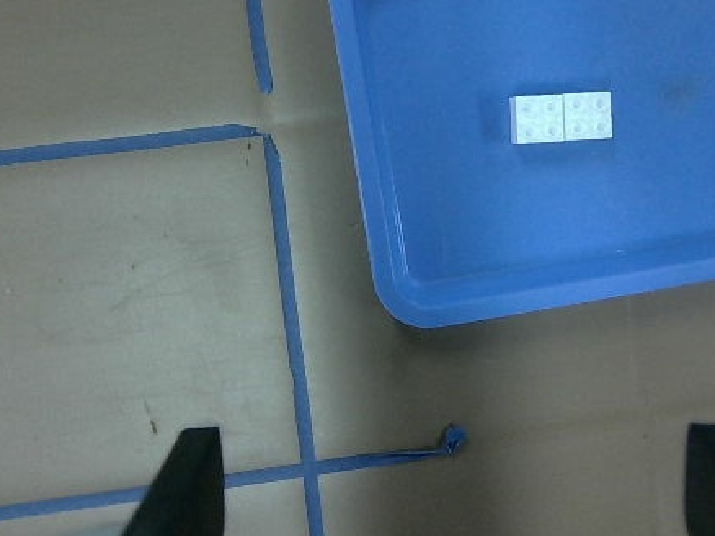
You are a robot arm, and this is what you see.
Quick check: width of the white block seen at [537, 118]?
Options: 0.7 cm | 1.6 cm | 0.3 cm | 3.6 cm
3.6 cm
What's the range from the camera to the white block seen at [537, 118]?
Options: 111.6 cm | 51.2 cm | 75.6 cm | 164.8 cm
51.2 cm
